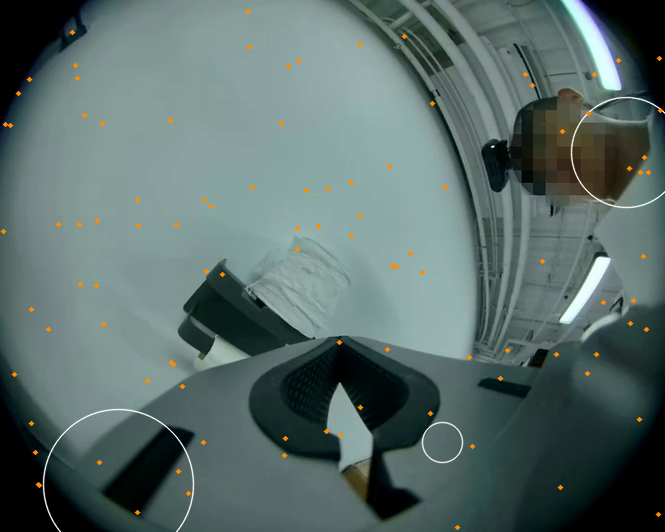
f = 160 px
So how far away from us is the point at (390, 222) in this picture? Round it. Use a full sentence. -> In this image, the depth of the point at (390, 222) is roughly 41 centimeters.
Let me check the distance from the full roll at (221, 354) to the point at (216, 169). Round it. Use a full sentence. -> Taking depth into account, the full roll at (221, 354) and the point at (216, 169) are 25 centimeters apart.
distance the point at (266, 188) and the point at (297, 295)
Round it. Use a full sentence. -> In the real scene, the point at (266, 188) and the point at (297, 295) are separated by 18 centimeters, point to point.
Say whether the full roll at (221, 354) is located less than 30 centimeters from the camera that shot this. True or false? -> True
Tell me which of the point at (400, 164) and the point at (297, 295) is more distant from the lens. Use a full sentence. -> Between the point at (400, 164) and the point at (297, 295), the object deeper in the scene is the point at (400, 164).
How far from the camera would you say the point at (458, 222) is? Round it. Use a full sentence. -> From the lens, the point at (458, 222) is about 84 centimeters away.
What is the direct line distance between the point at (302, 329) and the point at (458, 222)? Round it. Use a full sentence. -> As the crow flies, the point at (302, 329) to the point at (458, 222) is 113 centimeters.
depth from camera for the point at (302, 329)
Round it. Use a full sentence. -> The z-distance from the camera to the point at (302, 329) is 18 centimeters.
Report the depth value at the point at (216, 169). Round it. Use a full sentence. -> The camera is separated from the point at (216, 169) by 18 centimeters.
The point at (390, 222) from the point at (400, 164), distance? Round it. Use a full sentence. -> A straight line from the point at (390, 222) to the point at (400, 164) would be 23 centimeters long.
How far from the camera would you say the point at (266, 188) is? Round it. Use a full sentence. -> The camera is separated from the point at (266, 188) by 23 centimeters.
